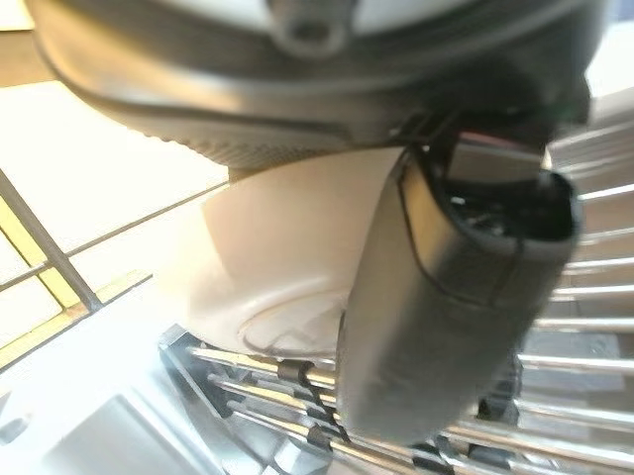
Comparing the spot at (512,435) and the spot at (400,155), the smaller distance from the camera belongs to the spot at (400,155).
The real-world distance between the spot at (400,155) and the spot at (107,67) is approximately 56 mm.
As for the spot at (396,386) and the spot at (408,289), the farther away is the spot at (396,386).
